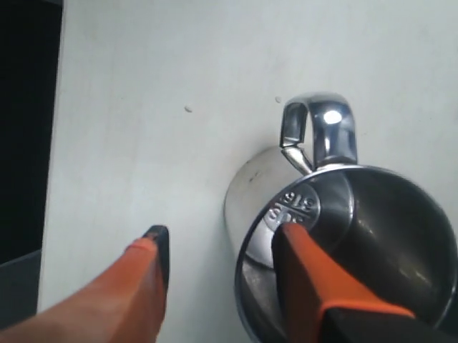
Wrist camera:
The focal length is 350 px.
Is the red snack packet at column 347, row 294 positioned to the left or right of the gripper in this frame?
I can't spot any red snack packet.

